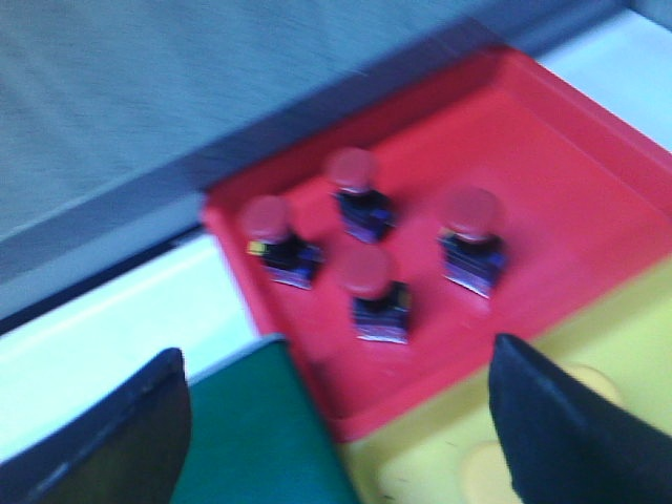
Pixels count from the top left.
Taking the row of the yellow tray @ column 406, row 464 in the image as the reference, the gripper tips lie above it.
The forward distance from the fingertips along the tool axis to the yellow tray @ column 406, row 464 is 15.7 centimeters.
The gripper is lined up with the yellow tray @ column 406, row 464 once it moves 4.2 centimeters to the right and 17.3 centimeters down.
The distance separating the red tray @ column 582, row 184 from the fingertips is 36.3 centimeters.
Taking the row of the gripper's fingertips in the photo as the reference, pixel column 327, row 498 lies below it.
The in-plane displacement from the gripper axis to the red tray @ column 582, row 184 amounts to 19.3 centimeters to the right and 3.3 centimeters down.
